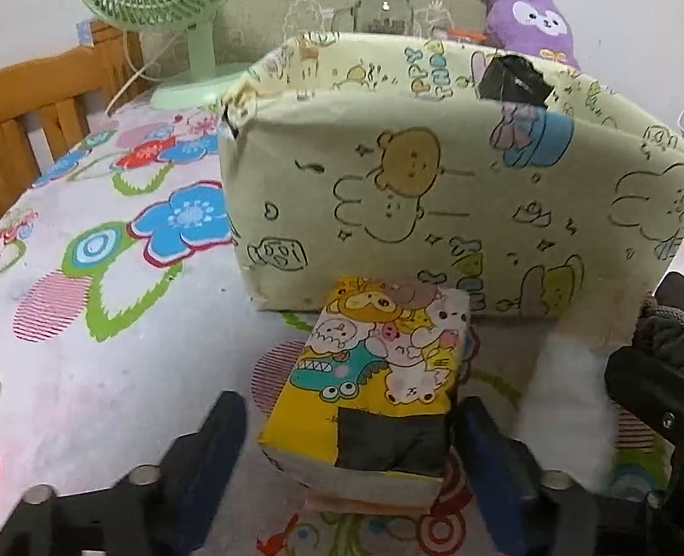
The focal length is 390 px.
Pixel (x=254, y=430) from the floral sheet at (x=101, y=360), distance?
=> Just about 8.4 centimetres.
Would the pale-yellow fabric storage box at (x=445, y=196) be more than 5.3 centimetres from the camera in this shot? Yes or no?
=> Yes
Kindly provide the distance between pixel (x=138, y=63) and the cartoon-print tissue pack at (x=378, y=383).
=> Estimated: 64.8 centimetres.
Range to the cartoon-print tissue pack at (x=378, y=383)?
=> About 11.0 centimetres from the camera.
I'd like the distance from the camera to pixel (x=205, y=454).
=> It's about 8.2 centimetres away.
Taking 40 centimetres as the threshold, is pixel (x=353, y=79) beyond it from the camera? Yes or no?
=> No
